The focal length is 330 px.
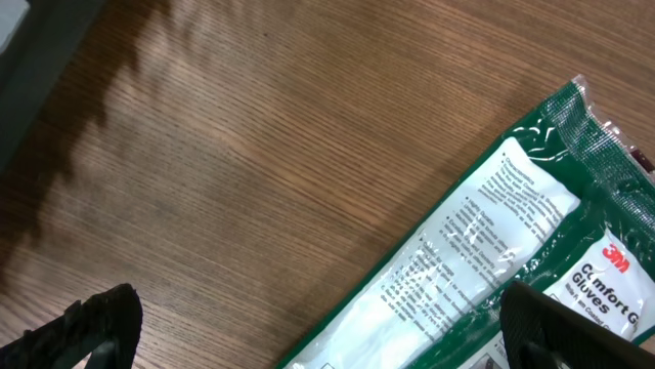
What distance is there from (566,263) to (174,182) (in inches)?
8.68

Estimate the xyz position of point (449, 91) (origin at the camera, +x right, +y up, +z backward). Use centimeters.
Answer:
(7.2, 5.5, -19.6)

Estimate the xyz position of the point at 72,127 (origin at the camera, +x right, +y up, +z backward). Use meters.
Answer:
(-0.148, 0.033, -0.190)

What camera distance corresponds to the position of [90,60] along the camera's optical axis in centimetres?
19.2

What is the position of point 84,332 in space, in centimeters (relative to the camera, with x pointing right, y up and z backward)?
(-5.2, -3.1, -7.0)

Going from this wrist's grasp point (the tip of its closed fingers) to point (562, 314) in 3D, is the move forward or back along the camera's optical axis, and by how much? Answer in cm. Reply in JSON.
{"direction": "back", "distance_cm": 2.4}

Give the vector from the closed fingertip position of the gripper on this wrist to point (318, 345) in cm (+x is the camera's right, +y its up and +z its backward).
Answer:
(-0.4, -5.3, -8.3)

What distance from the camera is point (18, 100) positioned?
0.576 feet

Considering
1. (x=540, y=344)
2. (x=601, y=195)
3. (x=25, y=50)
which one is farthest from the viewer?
(x=601, y=195)

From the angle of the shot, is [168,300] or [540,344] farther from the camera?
[168,300]

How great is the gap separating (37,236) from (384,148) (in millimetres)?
204

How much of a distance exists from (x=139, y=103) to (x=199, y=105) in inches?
1.36

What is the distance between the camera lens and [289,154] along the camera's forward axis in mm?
192

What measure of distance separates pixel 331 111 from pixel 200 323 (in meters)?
0.142

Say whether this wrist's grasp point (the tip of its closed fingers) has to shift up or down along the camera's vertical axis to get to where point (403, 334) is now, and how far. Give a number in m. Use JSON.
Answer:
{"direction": "down", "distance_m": 0.045}

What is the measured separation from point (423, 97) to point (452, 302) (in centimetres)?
11.6

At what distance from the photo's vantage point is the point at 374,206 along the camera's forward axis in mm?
192

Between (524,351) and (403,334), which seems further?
(403,334)

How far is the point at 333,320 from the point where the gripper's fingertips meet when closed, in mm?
95

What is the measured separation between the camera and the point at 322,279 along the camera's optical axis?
189mm

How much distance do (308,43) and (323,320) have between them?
0.160 m

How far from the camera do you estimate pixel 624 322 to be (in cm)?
17.7

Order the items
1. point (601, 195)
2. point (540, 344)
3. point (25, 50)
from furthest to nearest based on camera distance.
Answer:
point (601, 195) → point (25, 50) → point (540, 344)

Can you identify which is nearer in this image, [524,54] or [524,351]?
[524,351]

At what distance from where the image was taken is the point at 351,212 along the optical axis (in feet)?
0.627

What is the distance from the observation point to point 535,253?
0.577ft

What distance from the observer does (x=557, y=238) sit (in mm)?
177
